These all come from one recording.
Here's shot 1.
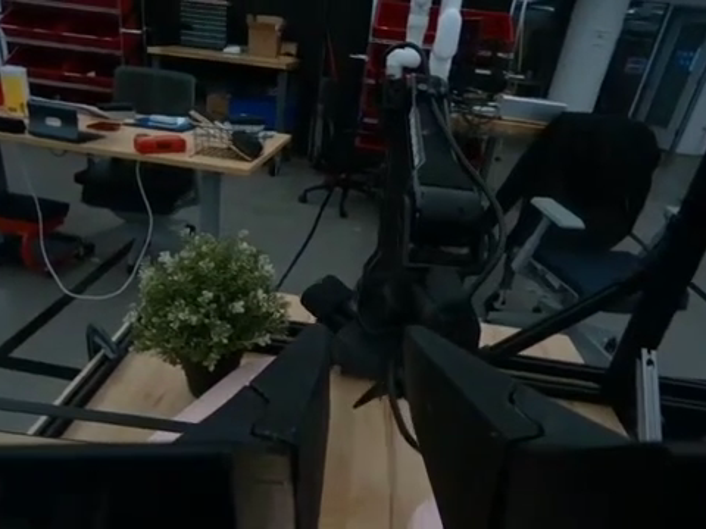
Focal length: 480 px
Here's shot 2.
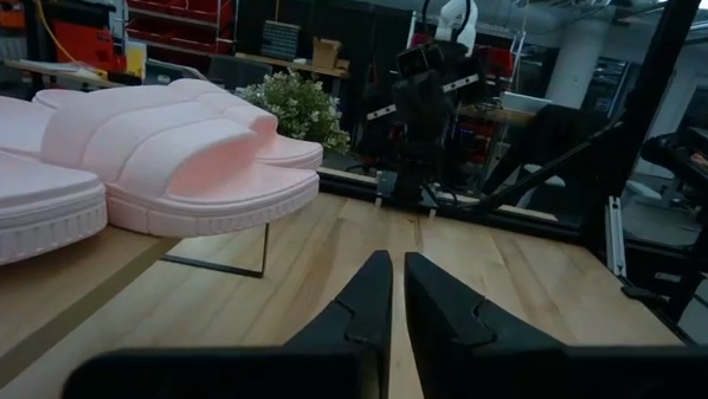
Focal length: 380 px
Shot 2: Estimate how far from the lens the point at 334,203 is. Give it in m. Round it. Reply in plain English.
It's roughly 0.7 metres from the lens.

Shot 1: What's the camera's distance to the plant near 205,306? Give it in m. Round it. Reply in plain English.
The camera is 0.5 metres from the plant near 205,306.

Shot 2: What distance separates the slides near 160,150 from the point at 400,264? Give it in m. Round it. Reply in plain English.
Around 0.4 metres.

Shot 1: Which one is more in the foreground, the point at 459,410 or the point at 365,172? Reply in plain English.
That's the point at 459,410.

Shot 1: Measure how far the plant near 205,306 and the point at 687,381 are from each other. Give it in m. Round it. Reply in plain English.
The distance is about 0.8 metres.

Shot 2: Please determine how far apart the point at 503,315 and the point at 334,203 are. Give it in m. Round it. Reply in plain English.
That's roughly 0.7 metres.

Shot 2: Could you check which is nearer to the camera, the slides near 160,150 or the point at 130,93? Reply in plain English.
The nearer one is the slides near 160,150.

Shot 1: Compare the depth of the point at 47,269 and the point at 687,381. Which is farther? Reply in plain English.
That's the point at 47,269.

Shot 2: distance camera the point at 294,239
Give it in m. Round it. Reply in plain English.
0.6 metres from the camera.

